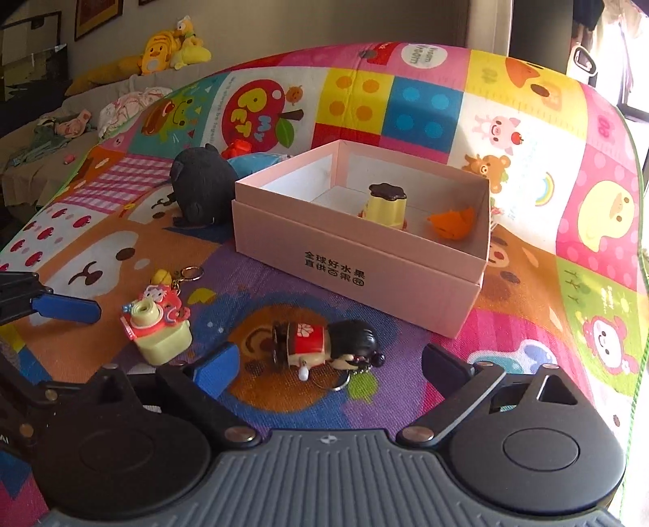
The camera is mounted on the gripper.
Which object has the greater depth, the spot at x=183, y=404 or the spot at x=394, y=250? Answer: the spot at x=394, y=250
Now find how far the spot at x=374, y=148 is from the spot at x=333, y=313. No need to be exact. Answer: ~23 centimetres
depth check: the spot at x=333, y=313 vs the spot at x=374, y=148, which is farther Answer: the spot at x=374, y=148
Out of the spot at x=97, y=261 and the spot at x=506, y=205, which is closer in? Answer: the spot at x=97, y=261
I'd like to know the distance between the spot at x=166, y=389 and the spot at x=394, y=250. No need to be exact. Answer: ~15 centimetres
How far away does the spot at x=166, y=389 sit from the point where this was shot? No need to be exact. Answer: ~7 centimetres
